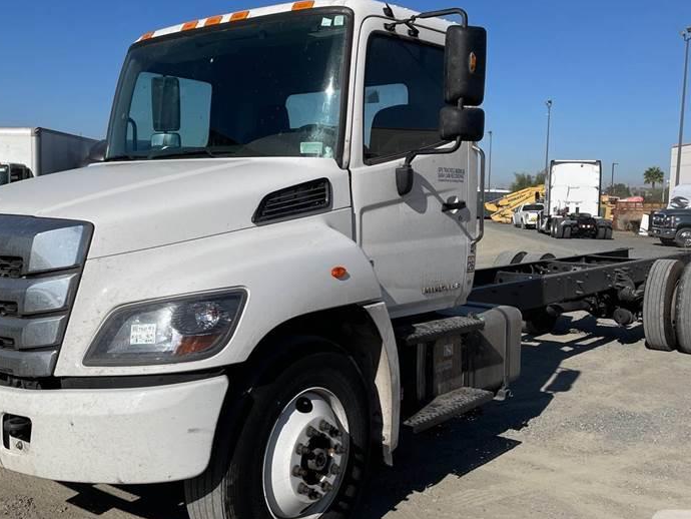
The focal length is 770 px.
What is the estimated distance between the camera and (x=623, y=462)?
203 inches

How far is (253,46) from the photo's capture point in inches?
165

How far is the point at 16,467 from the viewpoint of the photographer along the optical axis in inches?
117

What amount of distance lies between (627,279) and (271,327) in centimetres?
639

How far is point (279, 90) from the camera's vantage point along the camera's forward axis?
4.05 m

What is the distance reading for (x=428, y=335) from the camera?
432 centimetres

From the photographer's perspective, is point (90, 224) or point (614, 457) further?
point (614, 457)

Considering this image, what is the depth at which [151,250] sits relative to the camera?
3.13 meters

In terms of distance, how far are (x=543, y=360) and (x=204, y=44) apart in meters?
5.34

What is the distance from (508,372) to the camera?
5.23 m

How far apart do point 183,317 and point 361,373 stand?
1.11 metres

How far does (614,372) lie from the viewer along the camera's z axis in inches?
307

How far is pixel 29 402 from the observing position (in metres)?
2.92

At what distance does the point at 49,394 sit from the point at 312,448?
1188mm

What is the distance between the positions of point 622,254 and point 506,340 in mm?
5422

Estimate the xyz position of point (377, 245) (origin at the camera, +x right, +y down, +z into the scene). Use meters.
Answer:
(0.17, -0.07, 4.10)

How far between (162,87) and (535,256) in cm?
659

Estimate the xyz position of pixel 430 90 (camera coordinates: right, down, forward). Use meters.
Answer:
(0.50, -1.00, 4.56)

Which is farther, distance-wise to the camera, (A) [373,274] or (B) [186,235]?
(A) [373,274]

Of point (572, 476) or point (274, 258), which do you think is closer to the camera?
point (274, 258)

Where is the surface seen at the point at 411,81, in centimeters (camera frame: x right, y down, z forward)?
(38, -103, 444)

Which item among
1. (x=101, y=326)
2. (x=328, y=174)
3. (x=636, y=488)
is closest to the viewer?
(x=101, y=326)

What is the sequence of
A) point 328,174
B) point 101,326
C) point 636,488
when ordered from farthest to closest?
point 636,488 > point 328,174 > point 101,326
